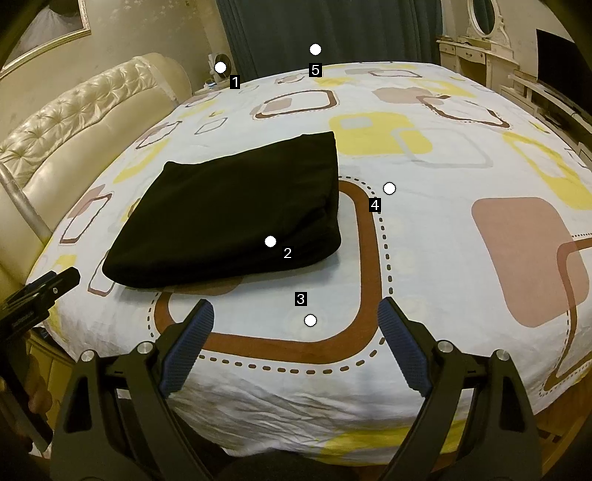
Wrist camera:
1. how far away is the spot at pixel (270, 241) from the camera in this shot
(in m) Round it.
~0.19 m
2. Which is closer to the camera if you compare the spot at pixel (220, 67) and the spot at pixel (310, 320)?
the spot at pixel (310, 320)
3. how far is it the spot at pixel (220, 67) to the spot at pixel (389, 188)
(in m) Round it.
~2.79 m
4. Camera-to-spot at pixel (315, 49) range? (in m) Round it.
~2.07 m
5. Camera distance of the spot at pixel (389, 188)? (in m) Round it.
~0.27 m
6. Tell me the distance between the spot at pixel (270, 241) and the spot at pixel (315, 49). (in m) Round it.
~2.97 m
